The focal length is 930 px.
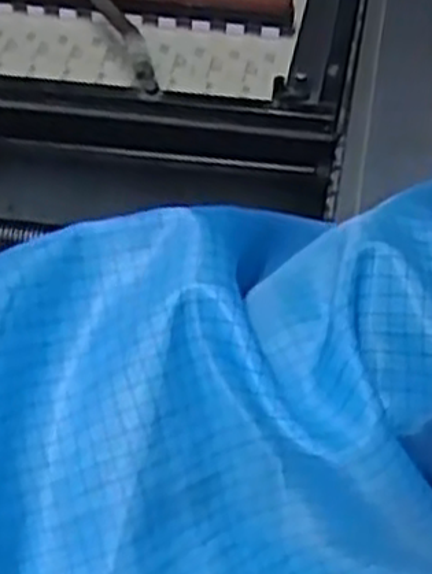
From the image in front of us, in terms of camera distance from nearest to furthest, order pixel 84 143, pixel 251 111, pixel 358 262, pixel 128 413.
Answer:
1. pixel 128 413
2. pixel 358 262
3. pixel 251 111
4. pixel 84 143

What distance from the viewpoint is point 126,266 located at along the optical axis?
0.267 m

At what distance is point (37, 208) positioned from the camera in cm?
59.3

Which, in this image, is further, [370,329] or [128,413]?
[370,329]

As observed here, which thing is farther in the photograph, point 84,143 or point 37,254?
point 84,143

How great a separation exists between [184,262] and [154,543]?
0.076 metres

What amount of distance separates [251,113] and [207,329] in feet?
0.788

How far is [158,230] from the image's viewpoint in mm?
269

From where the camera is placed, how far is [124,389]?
24.7 cm

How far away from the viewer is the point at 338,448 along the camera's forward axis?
24.7 cm

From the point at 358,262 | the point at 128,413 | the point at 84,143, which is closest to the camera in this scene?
the point at 128,413

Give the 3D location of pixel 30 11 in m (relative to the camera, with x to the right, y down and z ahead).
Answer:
(-0.108, -0.161, 0.541)

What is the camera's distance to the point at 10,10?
54.1 cm

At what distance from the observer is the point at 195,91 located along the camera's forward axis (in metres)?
0.497

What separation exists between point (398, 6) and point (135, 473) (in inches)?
13.98

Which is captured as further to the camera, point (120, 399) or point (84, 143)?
point (84, 143)

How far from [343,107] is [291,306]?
223mm

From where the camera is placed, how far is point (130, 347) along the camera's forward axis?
0.250 m

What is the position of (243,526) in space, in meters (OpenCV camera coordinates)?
(0.008, 0.068, 0.265)

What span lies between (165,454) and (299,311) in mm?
62

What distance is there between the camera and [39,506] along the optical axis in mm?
247

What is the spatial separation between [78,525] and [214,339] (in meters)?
0.061

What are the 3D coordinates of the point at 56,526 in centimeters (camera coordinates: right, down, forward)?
(-4.2, 6.4, 24.6)
